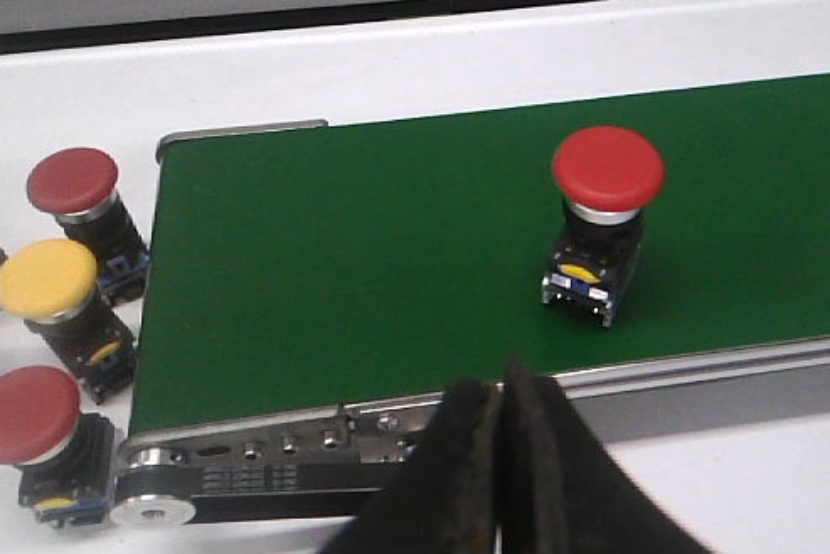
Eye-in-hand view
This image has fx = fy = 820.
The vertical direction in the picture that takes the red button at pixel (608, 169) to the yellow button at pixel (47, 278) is down.
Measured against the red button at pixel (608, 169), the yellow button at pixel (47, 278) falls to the left in the image.
